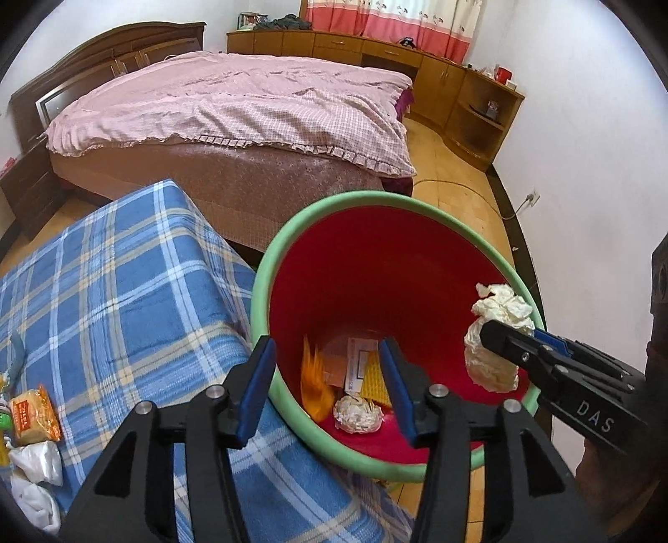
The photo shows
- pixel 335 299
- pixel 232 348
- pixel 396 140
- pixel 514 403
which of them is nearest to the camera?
pixel 514 403

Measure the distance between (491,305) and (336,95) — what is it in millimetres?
704

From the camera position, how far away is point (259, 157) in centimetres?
53.1

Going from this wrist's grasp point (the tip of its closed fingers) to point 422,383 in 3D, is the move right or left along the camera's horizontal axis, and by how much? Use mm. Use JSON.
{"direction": "right", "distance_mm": 33}

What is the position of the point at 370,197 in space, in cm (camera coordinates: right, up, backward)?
(3.7, 7.3, -23.0)

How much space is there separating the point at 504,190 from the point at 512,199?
157 millimetres

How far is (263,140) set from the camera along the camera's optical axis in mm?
518

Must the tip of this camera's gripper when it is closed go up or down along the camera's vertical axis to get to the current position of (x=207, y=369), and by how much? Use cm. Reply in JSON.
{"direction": "down", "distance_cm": 2.6}

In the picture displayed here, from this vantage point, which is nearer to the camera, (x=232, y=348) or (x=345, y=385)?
(x=232, y=348)

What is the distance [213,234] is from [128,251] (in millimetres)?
100

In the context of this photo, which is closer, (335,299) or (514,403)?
(514,403)

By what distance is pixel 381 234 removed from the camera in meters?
0.26

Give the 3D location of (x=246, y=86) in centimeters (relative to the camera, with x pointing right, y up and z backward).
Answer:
(-33.9, 75.9, -77.8)

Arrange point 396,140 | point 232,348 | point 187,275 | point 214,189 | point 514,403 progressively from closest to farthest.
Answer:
1. point 514,403
2. point 232,348
3. point 187,275
4. point 396,140
5. point 214,189

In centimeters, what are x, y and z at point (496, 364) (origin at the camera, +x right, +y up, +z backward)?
(10.8, -5.7, -13.5)

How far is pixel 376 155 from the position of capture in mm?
503

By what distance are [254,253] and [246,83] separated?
770mm

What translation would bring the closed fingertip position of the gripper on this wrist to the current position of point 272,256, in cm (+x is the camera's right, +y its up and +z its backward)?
(-4.1, 4.9, -4.7)

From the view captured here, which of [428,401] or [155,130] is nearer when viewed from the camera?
[428,401]

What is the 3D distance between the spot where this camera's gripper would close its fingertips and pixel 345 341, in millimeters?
258

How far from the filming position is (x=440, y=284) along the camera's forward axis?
0.29 m

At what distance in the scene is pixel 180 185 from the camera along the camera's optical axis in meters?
0.62

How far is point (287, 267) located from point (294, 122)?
1.553ft

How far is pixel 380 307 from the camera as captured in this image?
357 mm

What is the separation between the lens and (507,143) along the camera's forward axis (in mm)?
1420

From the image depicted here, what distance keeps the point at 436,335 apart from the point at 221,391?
0.31 metres

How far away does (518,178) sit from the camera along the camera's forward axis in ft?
4.07
